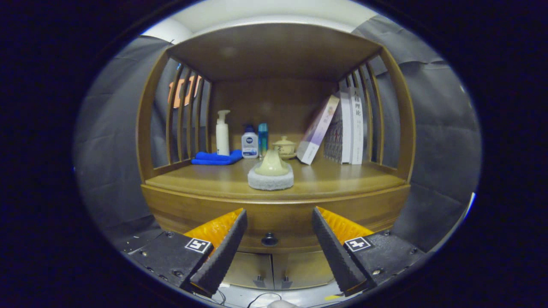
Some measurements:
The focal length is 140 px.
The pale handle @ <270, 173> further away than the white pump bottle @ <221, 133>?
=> no
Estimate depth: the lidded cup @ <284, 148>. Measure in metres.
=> about 0.439 metres
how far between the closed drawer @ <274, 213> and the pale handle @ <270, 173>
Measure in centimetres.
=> about 6.9 centimetres
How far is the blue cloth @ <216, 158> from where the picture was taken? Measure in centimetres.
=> about 38.1 centimetres
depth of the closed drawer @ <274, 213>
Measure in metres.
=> about 0.170 metres
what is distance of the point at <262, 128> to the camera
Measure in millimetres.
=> about 464 millimetres
